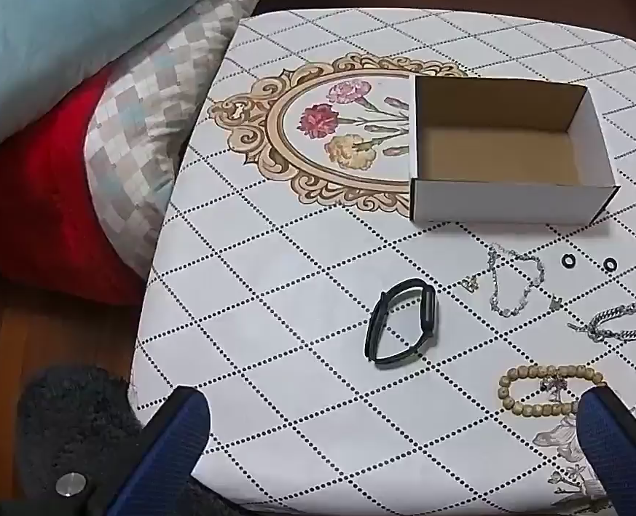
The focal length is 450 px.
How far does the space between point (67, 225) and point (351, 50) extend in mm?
435

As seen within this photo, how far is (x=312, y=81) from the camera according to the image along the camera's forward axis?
495mm

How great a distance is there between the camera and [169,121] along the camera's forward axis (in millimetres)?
523

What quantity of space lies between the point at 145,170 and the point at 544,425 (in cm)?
48.6

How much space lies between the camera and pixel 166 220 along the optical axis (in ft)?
1.480

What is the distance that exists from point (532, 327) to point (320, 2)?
1242mm

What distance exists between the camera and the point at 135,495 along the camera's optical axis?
2.98 inches

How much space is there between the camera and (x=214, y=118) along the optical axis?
0.494 m

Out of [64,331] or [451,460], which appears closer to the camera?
[451,460]

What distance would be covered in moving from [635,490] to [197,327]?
1.231ft

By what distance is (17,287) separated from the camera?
0.995 meters

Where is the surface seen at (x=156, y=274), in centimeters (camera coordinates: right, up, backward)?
(-16.2, -1.6, -42.7)

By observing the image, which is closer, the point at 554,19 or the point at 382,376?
the point at 382,376

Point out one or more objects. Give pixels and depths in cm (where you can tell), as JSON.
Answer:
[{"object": "table", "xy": [314, 274], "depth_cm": 39.9}, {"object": "black wristband", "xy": [401, 322], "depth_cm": 36.9}, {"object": "wooden bead bracelet", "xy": [540, 391]}, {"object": "thin silver chain", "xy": [513, 280]}, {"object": "empty white cardboard box", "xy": [508, 201], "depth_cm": 35.0}, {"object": "silver link bracelet", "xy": [623, 322]}]

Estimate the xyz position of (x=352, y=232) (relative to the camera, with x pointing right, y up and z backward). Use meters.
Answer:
(0.031, 0.023, -0.410)

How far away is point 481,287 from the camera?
36.9 cm

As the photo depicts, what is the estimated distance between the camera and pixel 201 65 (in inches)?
22.04

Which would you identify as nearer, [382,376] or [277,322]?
[382,376]
